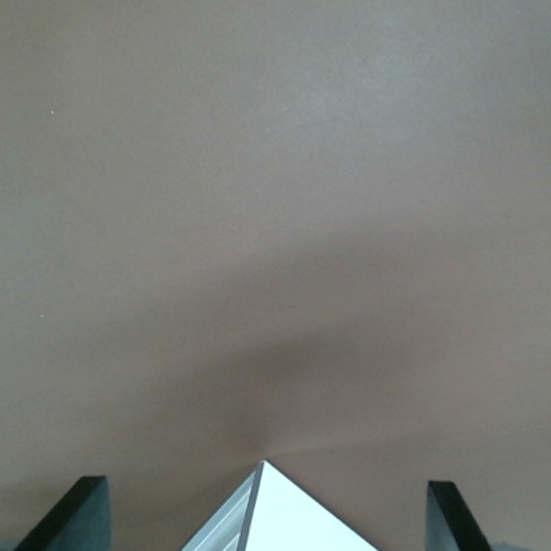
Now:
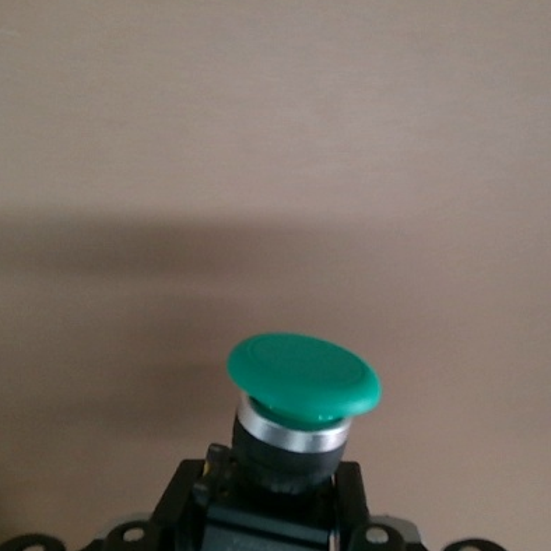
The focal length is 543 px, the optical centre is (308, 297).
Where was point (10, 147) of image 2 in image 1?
[74, 185]
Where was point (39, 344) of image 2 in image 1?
[140, 302]
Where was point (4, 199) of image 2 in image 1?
[84, 218]
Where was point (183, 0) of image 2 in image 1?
[133, 46]
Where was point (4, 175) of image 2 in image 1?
[78, 203]
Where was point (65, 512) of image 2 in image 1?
[200, 410]
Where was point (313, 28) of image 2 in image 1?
[218, 23]
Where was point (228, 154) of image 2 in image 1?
[201, 129]
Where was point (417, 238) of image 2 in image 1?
[348, 127]
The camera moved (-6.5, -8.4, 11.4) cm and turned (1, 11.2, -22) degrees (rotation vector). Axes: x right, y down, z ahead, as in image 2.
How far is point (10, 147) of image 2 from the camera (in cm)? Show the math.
Match in image 1: (74, 185)
Lens distortion: small
With the camera's turn undone = (74, 185) rotated by (-1, -11.2, 22) degrees = (6, 75)
Disparity in y = 75 − 147 = -72 px
Pixels from centre = 75 − 297 = -222 px
Depth = (focal length × move down − pixels from centre × move ahead) / disparity = (543 × (-8.4) − (-222) × 11.4) / (-72) = (-4561.2 − (-2530.8)) / (-72) = -2030.4 / (-72) = 28.2 cm
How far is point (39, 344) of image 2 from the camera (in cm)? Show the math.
Match in image 1: (140, 302)
Lens distortion: small
With the camera's turn undone = (140, 302) rotated by (-1, -11.2, 22) degrees = (27, 222)
Disparity in y = 222 − 344 = -122 px
Pixels from centre = 222 − 297 = -75 px
Depth = (focal length × move down − pixels from centre × move ahead) / disparity = (543 × (-8.4) − (-75) × 11.4) / (-122) = (-4561.2 − (-855)) / (-122) = -3706.2 / (-122) = 30.4 cm
